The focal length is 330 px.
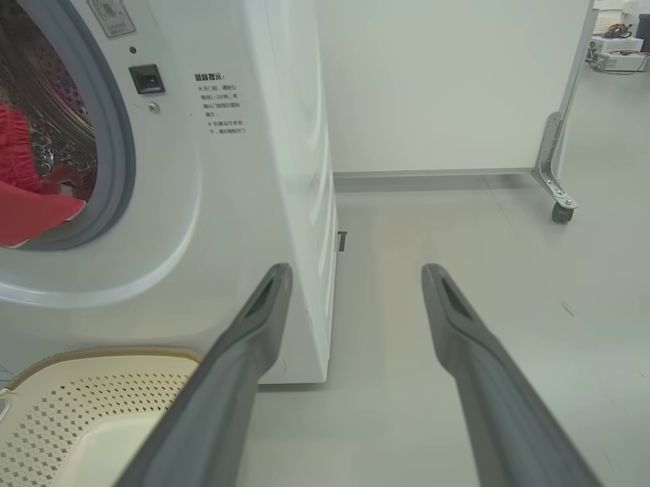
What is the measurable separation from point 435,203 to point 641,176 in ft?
2.13

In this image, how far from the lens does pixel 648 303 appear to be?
0.57m

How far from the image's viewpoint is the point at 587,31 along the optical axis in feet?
2.12

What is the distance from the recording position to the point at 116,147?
0.28m

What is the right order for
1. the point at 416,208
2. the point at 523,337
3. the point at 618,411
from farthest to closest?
the point at 416,208
the point at 523,337
the point at 618,411

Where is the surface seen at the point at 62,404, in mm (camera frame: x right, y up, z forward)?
(-356, -219, 457)

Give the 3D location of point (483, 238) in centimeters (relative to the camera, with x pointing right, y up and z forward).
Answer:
(37.0, 1.2, 76.3)

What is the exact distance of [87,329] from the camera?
0.43 metres

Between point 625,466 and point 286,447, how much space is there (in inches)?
17.13

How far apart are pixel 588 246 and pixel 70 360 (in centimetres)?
97.1

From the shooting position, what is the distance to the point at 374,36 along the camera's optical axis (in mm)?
699

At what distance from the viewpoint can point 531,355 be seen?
0.52 meters

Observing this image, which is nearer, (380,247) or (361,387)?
(361,387)

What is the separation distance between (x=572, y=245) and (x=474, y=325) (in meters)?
0.82

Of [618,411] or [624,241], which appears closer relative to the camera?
[618,411]

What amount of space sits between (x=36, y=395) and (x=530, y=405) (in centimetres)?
57.3

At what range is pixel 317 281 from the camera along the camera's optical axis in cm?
44.9

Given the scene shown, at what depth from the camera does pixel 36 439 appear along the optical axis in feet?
1.39

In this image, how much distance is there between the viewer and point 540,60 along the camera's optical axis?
2.265ft

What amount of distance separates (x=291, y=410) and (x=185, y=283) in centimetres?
25.7

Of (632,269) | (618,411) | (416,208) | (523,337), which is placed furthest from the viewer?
(416,208)

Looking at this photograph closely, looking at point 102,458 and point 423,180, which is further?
point 423,180

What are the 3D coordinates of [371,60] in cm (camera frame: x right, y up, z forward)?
(10.3, 40.8, 73.2)
